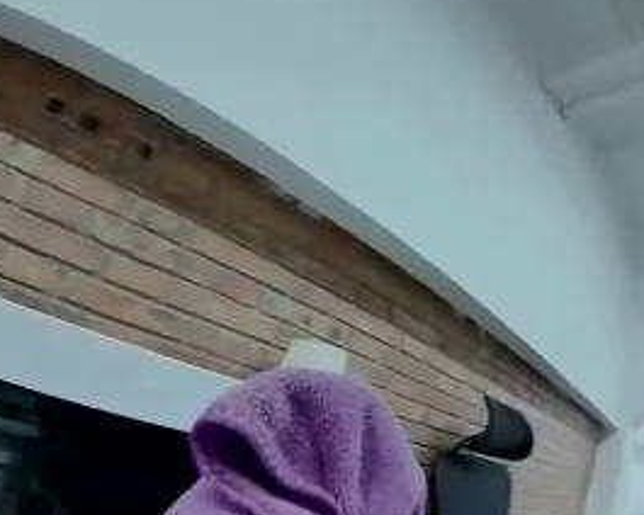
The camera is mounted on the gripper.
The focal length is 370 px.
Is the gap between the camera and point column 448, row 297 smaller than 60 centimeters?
no
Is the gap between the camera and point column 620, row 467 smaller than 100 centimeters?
no
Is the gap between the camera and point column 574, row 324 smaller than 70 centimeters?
no
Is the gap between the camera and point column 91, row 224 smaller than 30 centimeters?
no
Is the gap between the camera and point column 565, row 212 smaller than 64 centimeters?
no
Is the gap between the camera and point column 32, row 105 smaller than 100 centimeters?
yes
